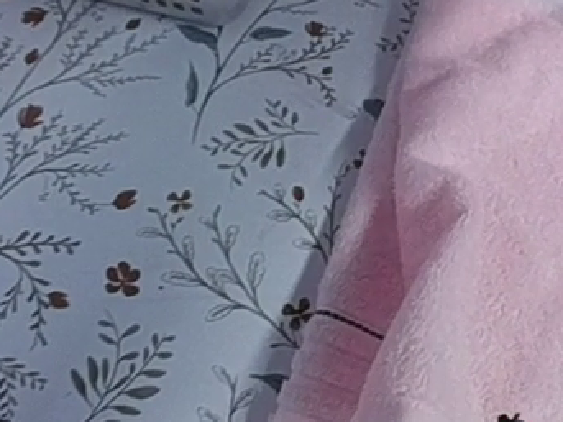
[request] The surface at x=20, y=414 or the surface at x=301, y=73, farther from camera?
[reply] the surface at x=301, y=73
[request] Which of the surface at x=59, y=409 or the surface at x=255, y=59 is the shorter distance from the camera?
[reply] the surface at x=59, y=409
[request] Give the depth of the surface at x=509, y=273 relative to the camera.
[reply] about 237 millimeters
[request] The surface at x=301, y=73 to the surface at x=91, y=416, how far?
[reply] about 200 millimeters
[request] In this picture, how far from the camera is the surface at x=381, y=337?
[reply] about 231 millimeters
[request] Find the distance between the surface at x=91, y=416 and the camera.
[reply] about 218 millimeters
